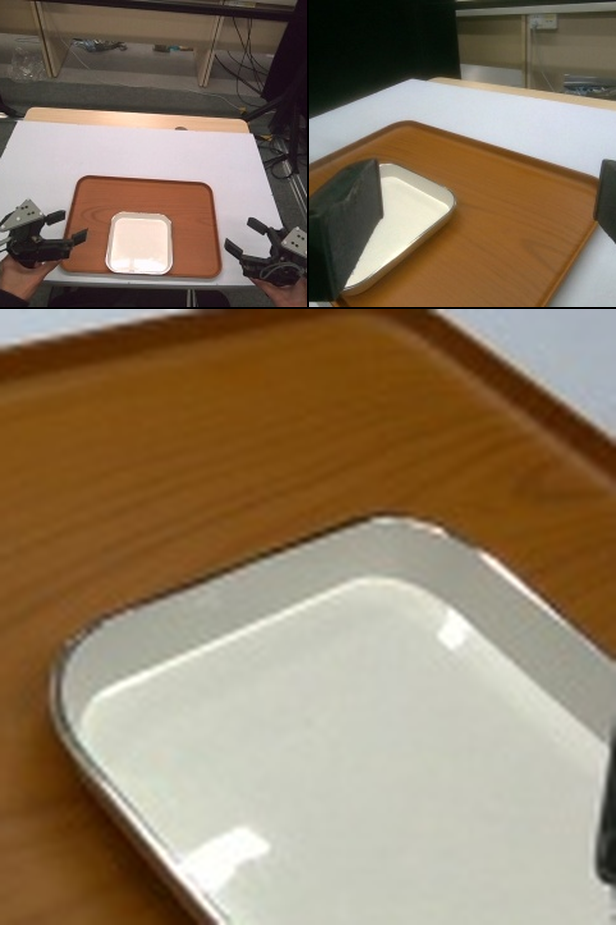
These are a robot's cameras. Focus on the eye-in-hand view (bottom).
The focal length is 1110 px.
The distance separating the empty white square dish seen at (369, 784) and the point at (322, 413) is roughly 164 mm.
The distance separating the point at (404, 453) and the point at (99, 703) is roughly 173 mm.
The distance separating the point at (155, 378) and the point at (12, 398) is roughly 57 mm.
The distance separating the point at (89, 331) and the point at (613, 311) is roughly 289 mm.
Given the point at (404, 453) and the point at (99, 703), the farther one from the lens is the point at (404, 453).
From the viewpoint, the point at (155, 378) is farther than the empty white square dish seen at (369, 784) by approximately 98 mm.
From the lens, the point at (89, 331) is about 369 mm away.
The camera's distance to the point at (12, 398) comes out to 340 mm.
